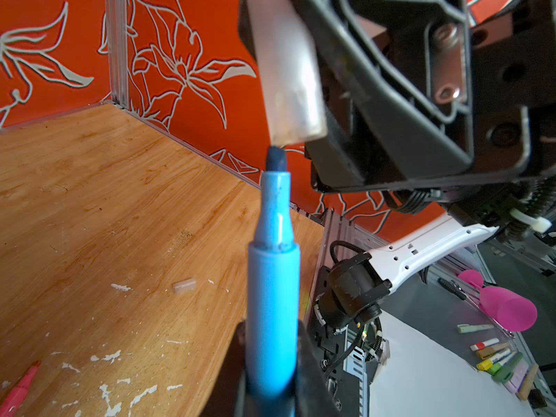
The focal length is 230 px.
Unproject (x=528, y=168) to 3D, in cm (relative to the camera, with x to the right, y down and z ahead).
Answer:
(8.8, -1.3, 8.7)

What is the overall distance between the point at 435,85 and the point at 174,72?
714 millimetres

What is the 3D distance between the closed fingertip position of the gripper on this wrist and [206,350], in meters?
0.309

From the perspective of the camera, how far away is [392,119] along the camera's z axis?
2.86 inches

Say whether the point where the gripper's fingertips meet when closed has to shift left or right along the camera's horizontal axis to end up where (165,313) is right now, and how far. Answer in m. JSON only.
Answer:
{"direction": "left", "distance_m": 0.168}

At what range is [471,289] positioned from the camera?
0.716 m

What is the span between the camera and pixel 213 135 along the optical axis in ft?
2.285

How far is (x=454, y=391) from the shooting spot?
46.7cm

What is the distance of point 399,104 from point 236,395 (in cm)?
8.5

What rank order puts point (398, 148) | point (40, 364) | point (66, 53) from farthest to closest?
1. point (66, 53)
2. point (40, 364)
3. point (398, 148)

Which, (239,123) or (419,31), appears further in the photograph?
(239,123)

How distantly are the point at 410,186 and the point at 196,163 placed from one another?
1.955ft

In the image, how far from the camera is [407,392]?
16.92 inches

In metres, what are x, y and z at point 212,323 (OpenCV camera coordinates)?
(-0.106, 0.172, 0.374)

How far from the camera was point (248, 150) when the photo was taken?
0.691 m

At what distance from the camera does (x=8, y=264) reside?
31.4cm

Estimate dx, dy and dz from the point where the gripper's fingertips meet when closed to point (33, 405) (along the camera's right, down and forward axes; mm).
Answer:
(-261, 153, 151)

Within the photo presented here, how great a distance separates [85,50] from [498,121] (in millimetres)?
821

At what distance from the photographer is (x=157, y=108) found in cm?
70.5

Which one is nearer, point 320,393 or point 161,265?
point 320,393

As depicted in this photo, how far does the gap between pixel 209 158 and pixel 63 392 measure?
1.925 ft

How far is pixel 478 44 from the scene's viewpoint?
0.327 feet

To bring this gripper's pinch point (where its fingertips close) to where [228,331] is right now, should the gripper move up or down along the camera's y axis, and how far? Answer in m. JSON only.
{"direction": "down", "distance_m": 0.136}

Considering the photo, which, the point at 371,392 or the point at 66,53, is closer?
the point at 371,392

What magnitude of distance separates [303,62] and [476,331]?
785mm

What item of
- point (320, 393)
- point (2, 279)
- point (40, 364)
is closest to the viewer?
point (320, 393)

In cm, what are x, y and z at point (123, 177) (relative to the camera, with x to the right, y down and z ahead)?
(-34.0, -6.3, 49.2)
